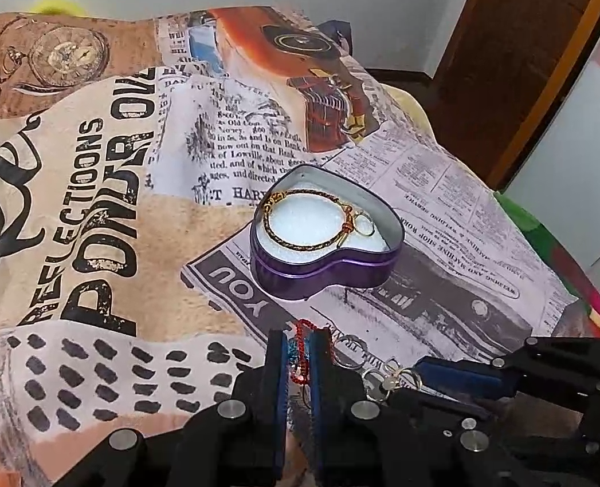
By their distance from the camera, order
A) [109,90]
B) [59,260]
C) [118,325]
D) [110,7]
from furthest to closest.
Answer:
1. [110,7]
2. [109,90]
3. [59,260]
4. [118,325]

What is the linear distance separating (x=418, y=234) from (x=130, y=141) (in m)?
0.253

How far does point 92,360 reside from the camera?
13.5 centimetres

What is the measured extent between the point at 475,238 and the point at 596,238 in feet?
3.396

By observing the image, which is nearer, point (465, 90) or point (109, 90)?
point (109, 90)

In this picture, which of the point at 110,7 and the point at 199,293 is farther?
the point at 110,7

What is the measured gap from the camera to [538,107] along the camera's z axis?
0.937 metres

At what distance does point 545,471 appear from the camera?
95 millimetres

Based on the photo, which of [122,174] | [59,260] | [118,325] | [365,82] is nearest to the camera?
[118,325]

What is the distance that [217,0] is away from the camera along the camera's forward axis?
3.706 feet

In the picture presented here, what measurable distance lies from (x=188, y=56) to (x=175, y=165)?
0.419 meters

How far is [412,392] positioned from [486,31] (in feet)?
6.969

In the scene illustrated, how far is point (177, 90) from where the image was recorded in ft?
0.956

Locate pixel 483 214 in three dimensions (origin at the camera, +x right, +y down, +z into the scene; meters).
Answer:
(0.185, -0.030, 0.320)

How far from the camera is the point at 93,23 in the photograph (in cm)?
53.2

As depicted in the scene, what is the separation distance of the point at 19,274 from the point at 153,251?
0.089 m

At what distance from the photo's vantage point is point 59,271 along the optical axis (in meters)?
0.164

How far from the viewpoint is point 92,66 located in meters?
0.395

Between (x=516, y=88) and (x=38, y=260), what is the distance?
81.28 inches

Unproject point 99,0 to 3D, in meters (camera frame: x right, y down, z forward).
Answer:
(-0.715, -0.875, 0.881)

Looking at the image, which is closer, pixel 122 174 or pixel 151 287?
pixel 151 287

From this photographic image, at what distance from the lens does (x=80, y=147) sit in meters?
0.248

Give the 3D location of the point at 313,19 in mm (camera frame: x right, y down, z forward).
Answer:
(61, -1050, 1410)
